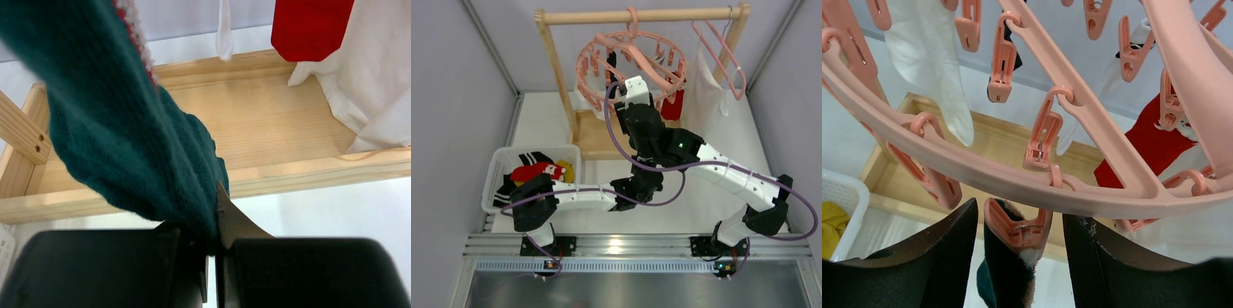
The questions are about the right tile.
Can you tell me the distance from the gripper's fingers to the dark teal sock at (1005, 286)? About 5.3 centimetres.
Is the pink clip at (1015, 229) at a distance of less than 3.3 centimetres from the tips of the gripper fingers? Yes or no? yes
